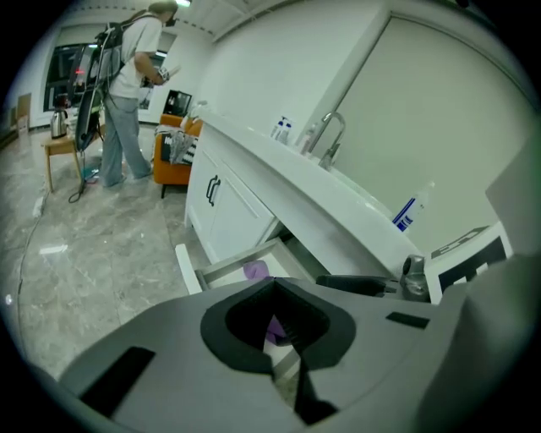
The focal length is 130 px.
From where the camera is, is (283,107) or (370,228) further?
(283,107)

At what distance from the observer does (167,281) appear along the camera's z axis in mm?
535

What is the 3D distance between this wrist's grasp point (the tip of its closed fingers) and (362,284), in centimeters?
9.9

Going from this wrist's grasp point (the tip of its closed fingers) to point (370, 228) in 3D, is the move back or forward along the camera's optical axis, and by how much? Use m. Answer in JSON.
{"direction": "forward", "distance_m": 0.036}

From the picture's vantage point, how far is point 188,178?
37.43 inches

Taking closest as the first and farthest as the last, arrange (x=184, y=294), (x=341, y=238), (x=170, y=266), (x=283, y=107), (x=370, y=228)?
(x=370, y=228), (x=341, y=238), (x=184, y=294), (x=170, y=266), (x=283, y=107)

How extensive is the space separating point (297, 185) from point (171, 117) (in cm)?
249.6

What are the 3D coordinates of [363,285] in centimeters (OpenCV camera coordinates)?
(10.4, 8.0, 11.6)

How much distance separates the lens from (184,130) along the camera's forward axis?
1439 mm

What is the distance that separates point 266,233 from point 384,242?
261 mm

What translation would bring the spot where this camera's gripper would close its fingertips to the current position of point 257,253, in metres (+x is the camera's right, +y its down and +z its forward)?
(-0.045, 0.041, 0.197)

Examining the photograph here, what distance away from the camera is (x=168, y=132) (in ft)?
2.188

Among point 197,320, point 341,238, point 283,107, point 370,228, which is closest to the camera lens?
point 197,320

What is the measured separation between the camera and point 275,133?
2.174ft

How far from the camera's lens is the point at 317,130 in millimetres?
546

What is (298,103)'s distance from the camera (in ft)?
2.162

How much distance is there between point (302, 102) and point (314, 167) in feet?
2.617

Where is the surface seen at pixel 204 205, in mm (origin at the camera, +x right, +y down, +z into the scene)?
(-317, -44, 559)

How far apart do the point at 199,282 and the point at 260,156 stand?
0.265 meters

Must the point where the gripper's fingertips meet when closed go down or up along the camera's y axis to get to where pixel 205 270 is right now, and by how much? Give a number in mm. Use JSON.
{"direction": "down", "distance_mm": 52}

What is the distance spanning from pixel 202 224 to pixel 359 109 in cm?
116.6

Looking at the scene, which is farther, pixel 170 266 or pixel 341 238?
pixel 170 266

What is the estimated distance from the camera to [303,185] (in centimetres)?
20.3

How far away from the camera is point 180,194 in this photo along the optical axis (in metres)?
1.052

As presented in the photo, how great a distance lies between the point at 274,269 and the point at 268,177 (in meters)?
0.247

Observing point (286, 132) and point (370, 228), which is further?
point (286, 132)

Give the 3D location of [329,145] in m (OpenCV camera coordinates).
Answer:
(0.378, -0.463, 0.750)
